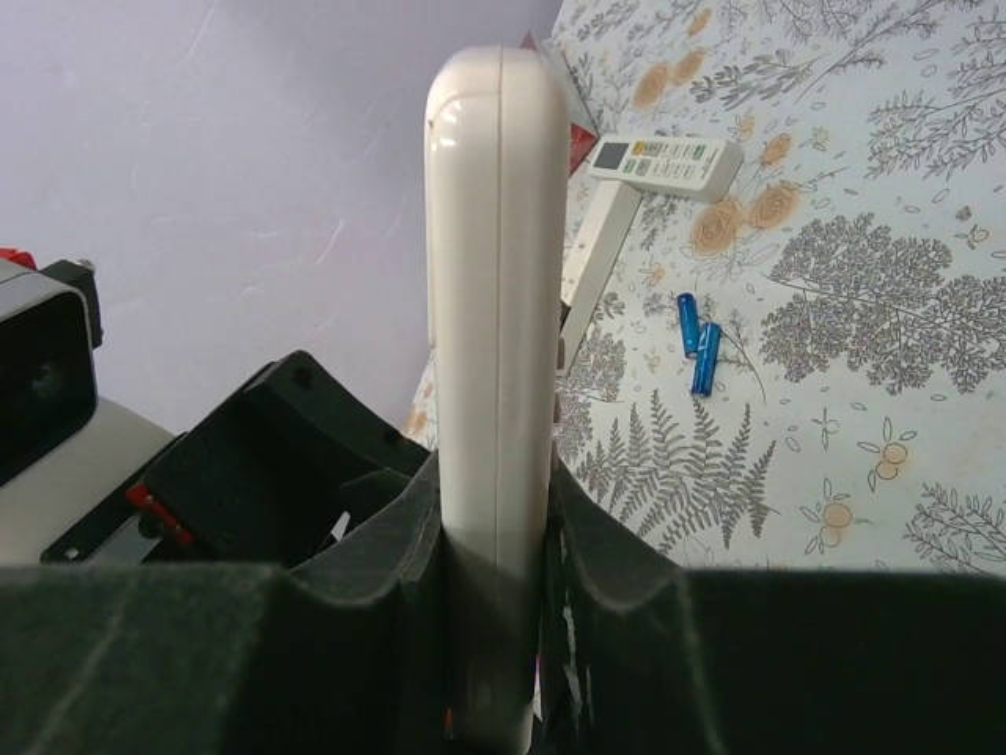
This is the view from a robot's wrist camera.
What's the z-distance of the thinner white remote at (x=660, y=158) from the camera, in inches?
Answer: Looking through the camera, the thinner white remote at (x=660, y=158) is about 16.9 in away.
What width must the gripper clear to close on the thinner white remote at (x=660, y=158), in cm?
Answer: Edge to edge, the thinner white remote at (x=660, y=158) spans 4.1 cm.
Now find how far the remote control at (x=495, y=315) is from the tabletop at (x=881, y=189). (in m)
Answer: As the crow flies, the tabletop at (x=881, y=189) to the remote control at (x=495, y=315) is 0.307 m.
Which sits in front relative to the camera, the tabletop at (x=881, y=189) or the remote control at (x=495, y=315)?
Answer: In the depth comparison of the tabletop at (x=881, y=189) and the remote control at (x=495, y=315), the closer one is the remote control.
